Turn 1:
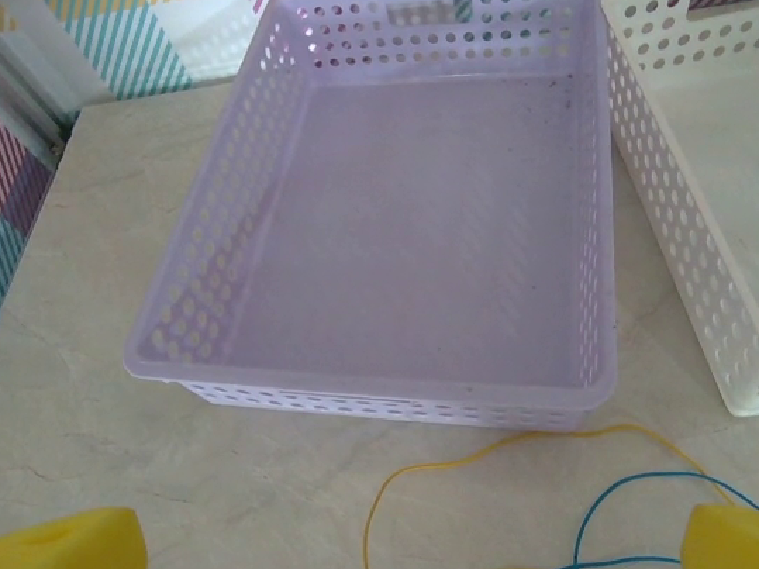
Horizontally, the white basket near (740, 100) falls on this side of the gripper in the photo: right
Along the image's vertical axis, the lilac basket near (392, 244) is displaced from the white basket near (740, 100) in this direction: down.
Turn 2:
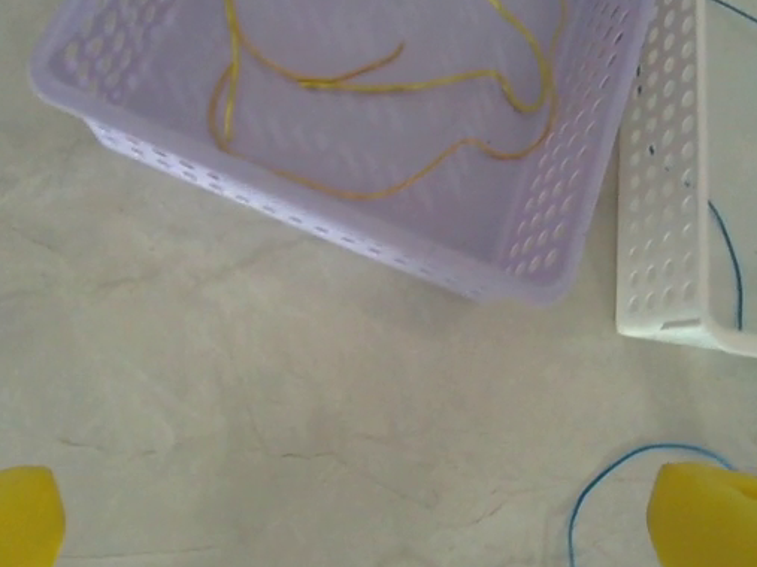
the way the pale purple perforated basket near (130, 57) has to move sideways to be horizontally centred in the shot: right.
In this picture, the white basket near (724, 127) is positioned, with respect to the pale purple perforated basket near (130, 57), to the right.
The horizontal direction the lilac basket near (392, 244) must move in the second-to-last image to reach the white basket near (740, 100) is right.
